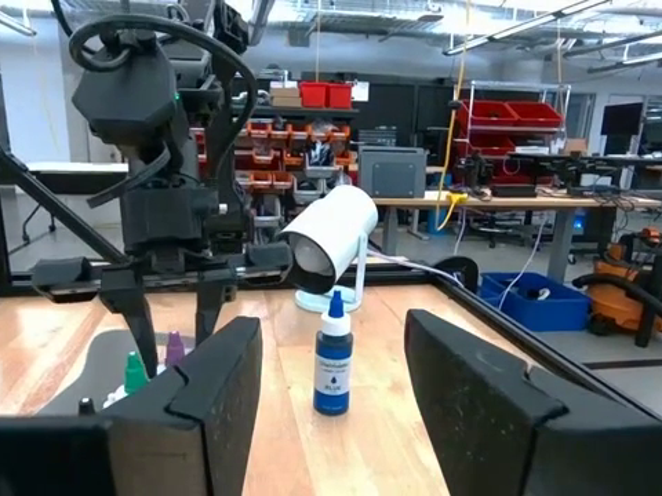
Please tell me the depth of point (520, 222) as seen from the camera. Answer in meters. 3.92 m
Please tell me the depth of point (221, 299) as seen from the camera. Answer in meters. 0.31 m
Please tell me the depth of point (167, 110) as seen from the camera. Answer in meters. 0.26 m
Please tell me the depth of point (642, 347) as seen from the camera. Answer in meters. 2.30 m
